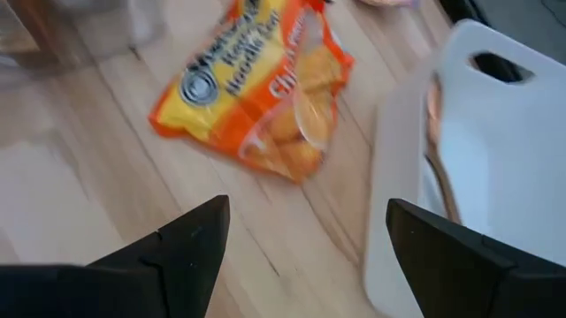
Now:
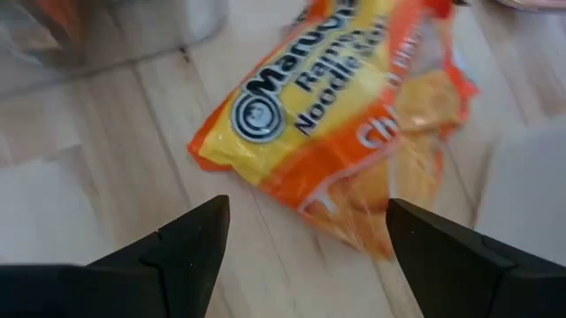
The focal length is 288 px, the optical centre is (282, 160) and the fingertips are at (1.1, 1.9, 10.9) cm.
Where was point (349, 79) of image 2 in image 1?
[258, 54]
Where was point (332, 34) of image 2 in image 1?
[244, 27]
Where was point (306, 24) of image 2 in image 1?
[225, 24]
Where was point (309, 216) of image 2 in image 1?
[248, 159]
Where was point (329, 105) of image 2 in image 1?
[247, 73]
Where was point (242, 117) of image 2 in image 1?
[188, 90]
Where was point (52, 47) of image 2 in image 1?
[31, 48]
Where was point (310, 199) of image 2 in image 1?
[246, 143]
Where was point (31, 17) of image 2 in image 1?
[21, 22]
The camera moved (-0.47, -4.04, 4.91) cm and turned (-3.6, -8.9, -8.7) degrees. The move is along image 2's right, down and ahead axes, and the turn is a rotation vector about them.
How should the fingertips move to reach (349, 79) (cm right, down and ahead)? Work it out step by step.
In image 1: (258, 54)
Lens distortion: small
Corrected for the turn = (258, 54) rotated by (3.6, 8.9, 8.7) degrees = (321, 33)
Disparity in y = 33 - 79 = -46 px
Pixels from centre = 33 - 160 = -127 px
Depth = (focal length * move down - pixels from centre * move ahead) / disparity = (288 * (-4.04) - (-127) * 4.91) / (-46) = (-1163.52 - (-623.57)) / (-46) = -539.95 / (-46) = 11.7 cm
Right of the camera = (x - centre x) * depth / focal length = (349 - 282) * 11.7 / 288 = 2.7 cm
Down from the camera = (y - centre y) * depth / focal length = (79 - 160) * 11.7 / 288 = -3.3 cm
Offset = (right, down, depth) - fingertips = (2.7, -3.3, 11.7) - (1.1, 1.9, 10.9) = (1.6, -5.2, 0.8) cm
Between the fingers? no
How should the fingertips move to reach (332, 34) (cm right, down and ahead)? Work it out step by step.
In image 1: (244, 27)
Lens distortion: small
Corrected for the turn = (244, 27) rotated by (3.6, 8.9, 8.7) degrees = (311, 4)
Disparity in y = 4 - 34 = -30 px
Pixels from centre = 4 - 160 = -156 px
Depth = (focal length * move down - pixels from centre * move ahead) / disparity = (288 * (-4.04) - (-156) * 4.91) / (-30) = (-1163.52 - (-765.96)) / (-30) = -397.56 / (-30) = 13.3 cm
Right of the camera = (x - centre x) * depth / focal length = (332 - 282) * 13.3 / 288 = 2.3 cm
Down from the camera = (y - centre y) * depth / focal length = (34 - 160) * 13.3 / 288 = -5.8 cm
Offset = (right, down, depth) - fingertips = (2.3, -5.8, 13.3) - (1.1, 1.9, 10.9) = (1.2, -7.7, 2.4) cm
Between the fingers? no
